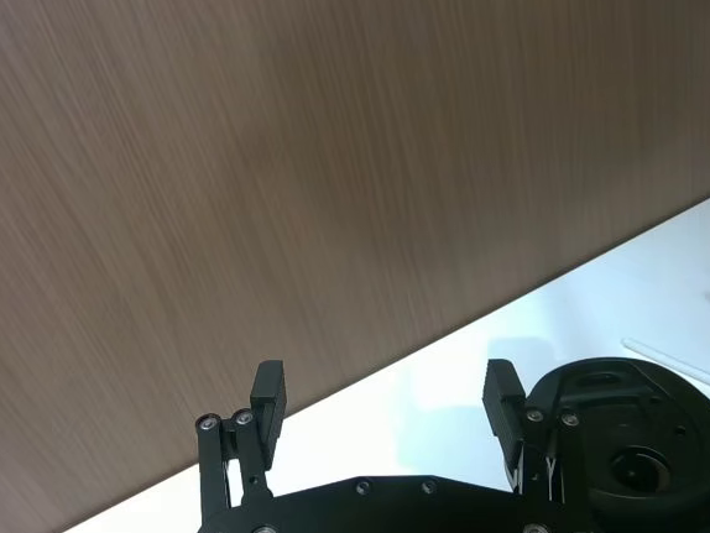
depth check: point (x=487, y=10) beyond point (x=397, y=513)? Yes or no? yes
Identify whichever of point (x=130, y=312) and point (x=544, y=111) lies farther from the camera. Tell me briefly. Farther: point (x=544, y=111)
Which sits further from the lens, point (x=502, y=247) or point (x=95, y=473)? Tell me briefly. Point (x=502, y=247) is the farther one.
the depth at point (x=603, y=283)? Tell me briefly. Roughly 46.8 centimeters.
